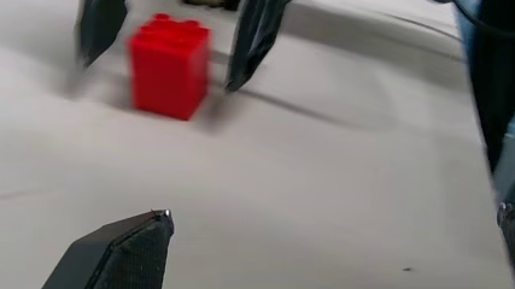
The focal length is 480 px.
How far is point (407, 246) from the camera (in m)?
0.194
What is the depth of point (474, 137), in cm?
26.5
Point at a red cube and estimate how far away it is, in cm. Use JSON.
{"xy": [169, 66], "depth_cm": 22.0}
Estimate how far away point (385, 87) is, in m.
0.293
